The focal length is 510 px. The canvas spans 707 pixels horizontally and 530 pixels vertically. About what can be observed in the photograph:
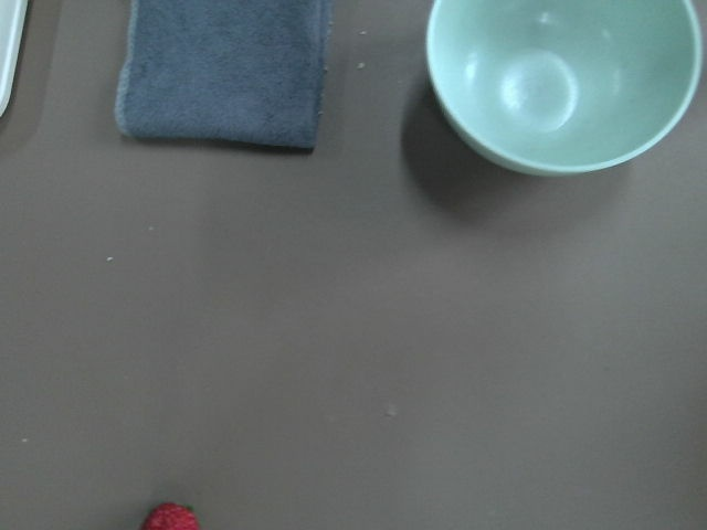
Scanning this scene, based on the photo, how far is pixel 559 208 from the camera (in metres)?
0.30

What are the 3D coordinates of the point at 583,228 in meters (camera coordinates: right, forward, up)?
(0.134, 0.299, 0.021)

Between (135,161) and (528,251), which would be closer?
(528,251)

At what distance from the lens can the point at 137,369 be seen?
306 mm

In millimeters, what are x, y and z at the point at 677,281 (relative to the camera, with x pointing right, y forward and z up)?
(185, 293, -10)

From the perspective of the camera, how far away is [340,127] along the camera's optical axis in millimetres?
315

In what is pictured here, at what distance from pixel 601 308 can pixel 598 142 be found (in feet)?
0.31

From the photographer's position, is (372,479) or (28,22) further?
(28,22)

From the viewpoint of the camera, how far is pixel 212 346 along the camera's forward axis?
0.30 meters

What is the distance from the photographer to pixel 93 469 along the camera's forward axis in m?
0.30

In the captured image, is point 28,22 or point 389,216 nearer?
point 389,216

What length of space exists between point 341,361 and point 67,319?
0.558 feet

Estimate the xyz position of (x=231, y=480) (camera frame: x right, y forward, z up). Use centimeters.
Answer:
(-7.1, 29.5, -12.6)

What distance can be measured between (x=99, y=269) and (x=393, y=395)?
19.4 centimetres

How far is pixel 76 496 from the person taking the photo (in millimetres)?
299

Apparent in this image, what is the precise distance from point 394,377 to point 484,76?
18.4cm

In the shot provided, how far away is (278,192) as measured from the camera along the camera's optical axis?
0.31m

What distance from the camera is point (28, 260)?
31.8 cm

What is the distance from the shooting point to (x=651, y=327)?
291 mm

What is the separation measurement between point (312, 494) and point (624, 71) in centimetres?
29.7

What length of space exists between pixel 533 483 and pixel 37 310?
311 millimetres
